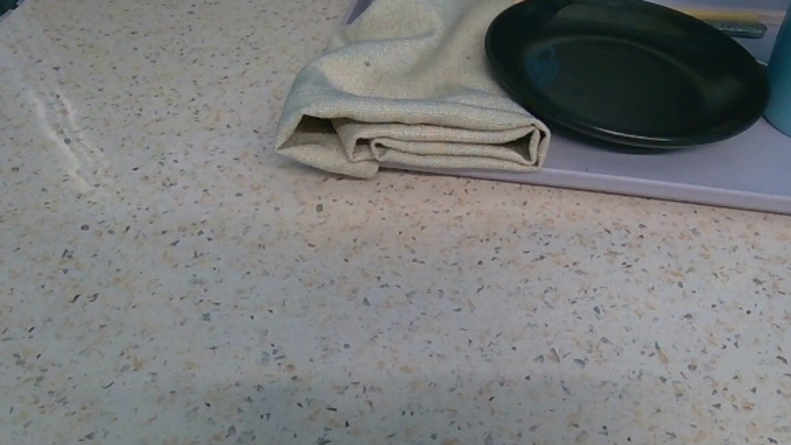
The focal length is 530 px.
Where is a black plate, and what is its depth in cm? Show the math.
Location: (623, 71)
Opposite edges: (488, 34), (762, 109)
Size in pixels = √((762 − 488)² + (109 − 34)²) = 284 px
True size ≈ 14.4 cm
Depth = focal length × true size / size in pixels = 530 × 14.4 / 284 = 26.9 cm
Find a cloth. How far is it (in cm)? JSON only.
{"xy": [454, 123], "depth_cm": 21.9}
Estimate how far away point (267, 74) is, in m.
0.306
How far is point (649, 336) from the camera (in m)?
0.202
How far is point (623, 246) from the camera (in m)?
0.231
